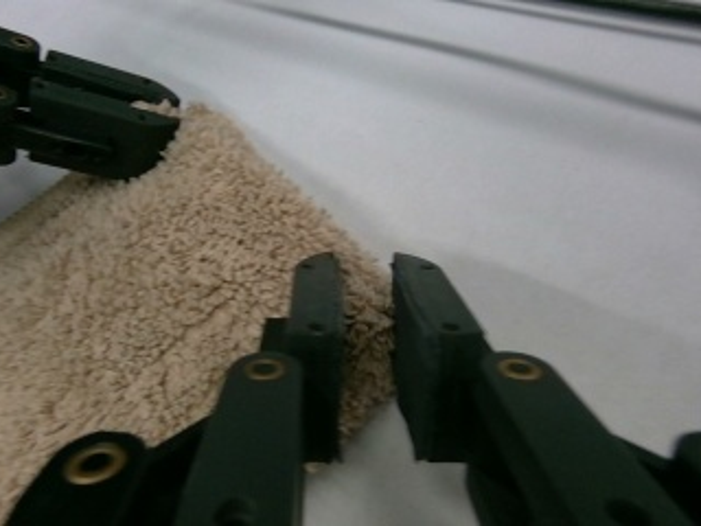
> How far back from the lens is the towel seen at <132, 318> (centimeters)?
10.5
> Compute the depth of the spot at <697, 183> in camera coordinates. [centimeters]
10.9
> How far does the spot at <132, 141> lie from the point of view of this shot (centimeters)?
13.5
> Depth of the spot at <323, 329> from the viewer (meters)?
0.072
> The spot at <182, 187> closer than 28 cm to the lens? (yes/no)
yes
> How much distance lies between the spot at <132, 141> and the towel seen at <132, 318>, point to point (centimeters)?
5.8
